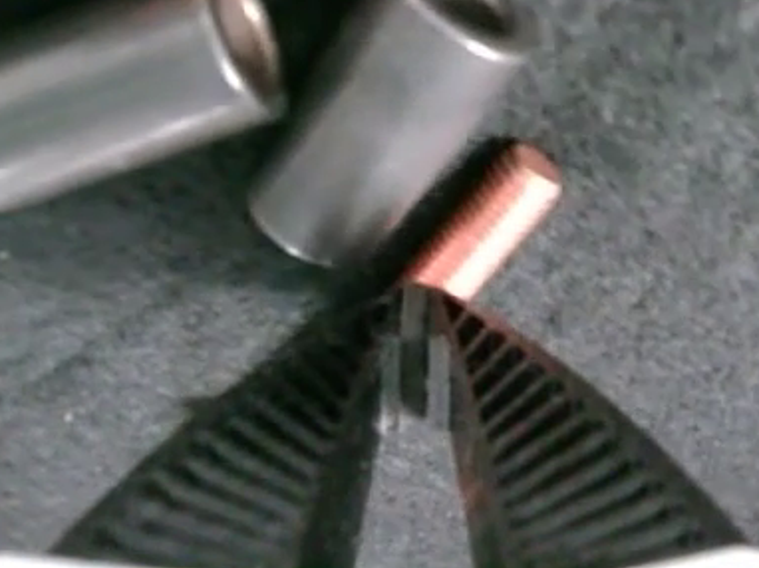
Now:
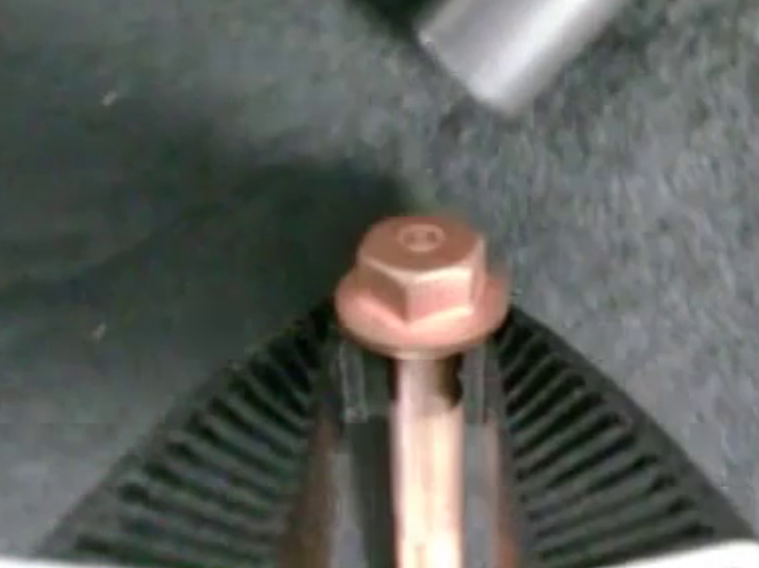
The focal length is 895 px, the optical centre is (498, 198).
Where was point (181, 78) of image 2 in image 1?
[37, 278]
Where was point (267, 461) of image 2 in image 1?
on the gripper
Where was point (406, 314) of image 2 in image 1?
hidden
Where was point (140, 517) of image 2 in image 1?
on the gripper
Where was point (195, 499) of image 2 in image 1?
on the gripper
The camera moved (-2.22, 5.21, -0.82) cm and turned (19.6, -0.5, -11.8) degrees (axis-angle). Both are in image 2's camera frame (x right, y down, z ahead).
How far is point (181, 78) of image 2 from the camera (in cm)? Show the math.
Same point in image 1: (37, 278)
Lens distortion: small
Without the rotation = (37, 278) rotated by (-19.6, 0.5, 11.8) degrees = (-27, 498)
Disparity in y = 498 - 78 = 420 px
Pixels from centre = 498 - 198 = 300 px
Depth = (focal length * move down - pixels from centre * move ahead) / disparity = (895 * 5.21 - 300 * (-0.82)) / 420 = (4662.95 - (-246)) / 420 = 4908.95 / 420 = 11.7 cm
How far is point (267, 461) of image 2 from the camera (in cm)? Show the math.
Same point in image 1: it moves with the camera, so can't triangulate
Depth by eye ≈ 9.4 cm
